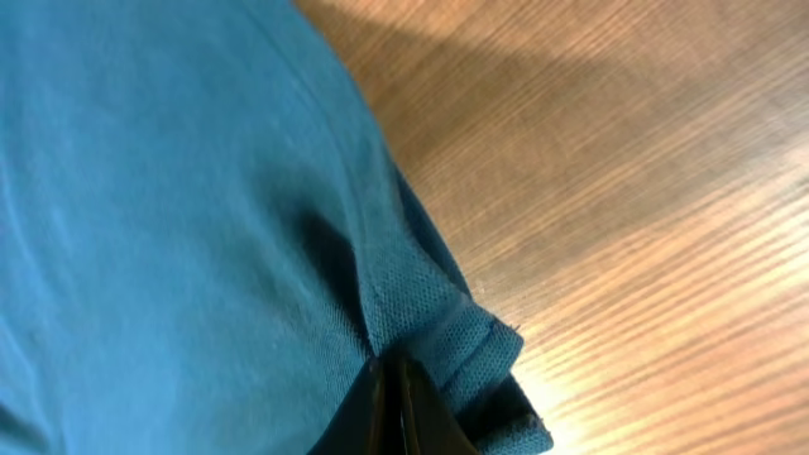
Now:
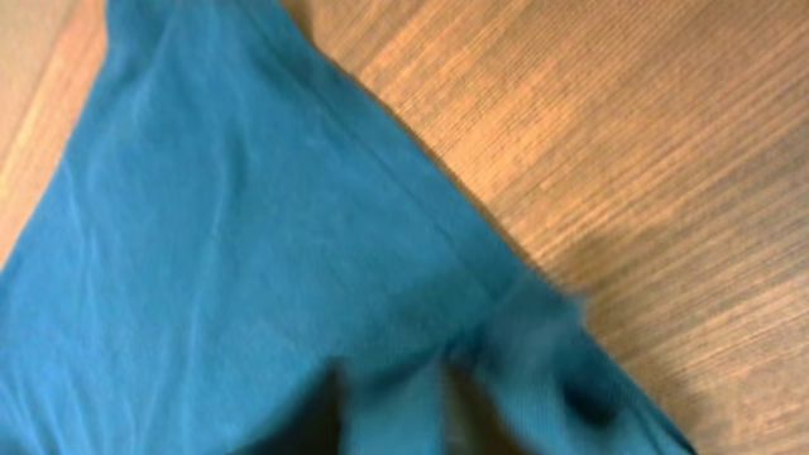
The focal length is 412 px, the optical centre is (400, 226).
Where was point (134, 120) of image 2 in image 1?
out of view
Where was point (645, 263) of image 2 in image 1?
[480, 18]
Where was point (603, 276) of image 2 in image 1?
[444, 36]
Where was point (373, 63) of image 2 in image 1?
out of view
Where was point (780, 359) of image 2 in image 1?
[585, 94]
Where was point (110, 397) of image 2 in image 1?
out of view
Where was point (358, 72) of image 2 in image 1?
out of view
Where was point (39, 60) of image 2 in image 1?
out of view
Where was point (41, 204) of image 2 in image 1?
out of view
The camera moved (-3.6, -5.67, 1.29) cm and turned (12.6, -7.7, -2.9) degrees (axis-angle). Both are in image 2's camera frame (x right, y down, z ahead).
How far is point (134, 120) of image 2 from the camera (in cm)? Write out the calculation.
In image 1: out of view, so can't triangulate
Estimated depth ≈ 28.5 cm
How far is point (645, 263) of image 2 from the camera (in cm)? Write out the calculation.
In image 1: (480, 18)
Lens distortion: small
With the camera's turn undone = (480, 18) rotated by (-12.6, 7.7, 2.9) degrees = (538, 122)
Shift in y = 122 - 263 = -141 px
Pixels from centre = 122 - 226 = -104 px
Depth = (focal length * move down - pixels from centre * move ahead) / shift = (412 * (-5.67) - (-104) * 1.29) / (-141) = (-2336.04 - (-134.16)) / (-141) = -2201.88 / (-141) = 15.6 cm
